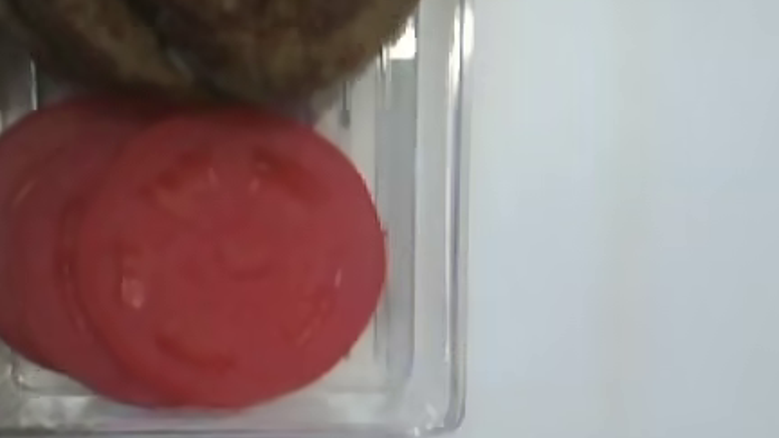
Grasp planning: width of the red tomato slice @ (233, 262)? 8 centimeters
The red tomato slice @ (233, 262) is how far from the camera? 23 centimeters
